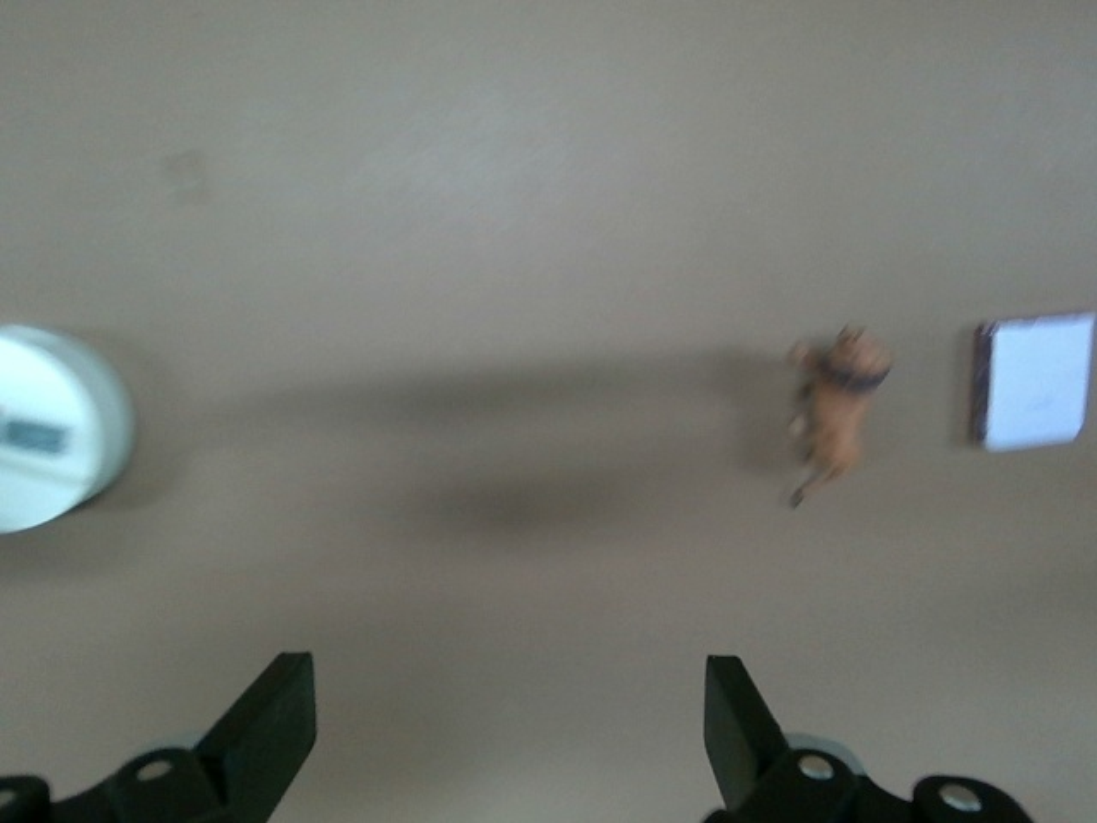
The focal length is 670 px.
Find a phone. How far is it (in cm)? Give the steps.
Location: (1036, 381)
Edge pixels: (1032, 318), (1032, 446)
Apparent span = 446 - 318 = 128 px
Actual span ~ 9.1 cm
Distance = focal length * actual span / apparent span = 670 * 9.1 / 128 = 47.6 cm
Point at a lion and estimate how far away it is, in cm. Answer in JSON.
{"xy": [837, 408], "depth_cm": 40.7}
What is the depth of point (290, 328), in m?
0.407
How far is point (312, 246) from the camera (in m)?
0.397
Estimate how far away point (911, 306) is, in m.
0.443
